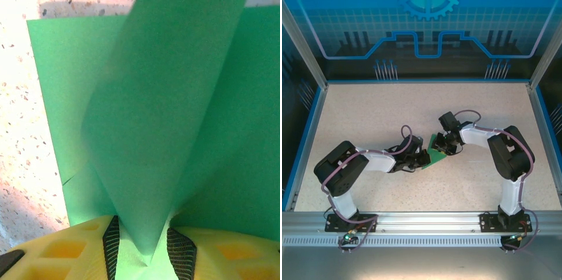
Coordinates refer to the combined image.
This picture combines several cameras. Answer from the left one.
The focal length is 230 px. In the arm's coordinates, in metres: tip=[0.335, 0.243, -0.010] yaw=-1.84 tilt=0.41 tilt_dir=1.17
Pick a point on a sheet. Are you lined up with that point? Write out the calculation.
Sheet: at (269, 116)
Going straight down, the gripper lands at: (151, 227)
Error right in the picture ≈ 0.035 m
Error up in the picture ≈ 0.051 m
Picture right, in the arm's axes = (cos(yaw), sin(yaw)) = (cos(-1.84), sin(-1.84)) = (-0.266, -0.964)
Picture up, in the arm's axes = (-sin(yaw), cos(yaw)) = (0.964, -0.266)
Move = error right × picture right + error up × picture up = 0.035 × (-0.266, -0.964) + 0.051 × (0.964, -0.266) = (0.040, -0.047) m
Goal = tip + move = (0.335, 0.243) + (0.040, -0.047) = (0.375, 0.196) m
Length of the move = √(0.040² + (-0.047)²) = 0.062 m
Lined up (within 0.02 m)? 0.062 ≥ 0.02, so no
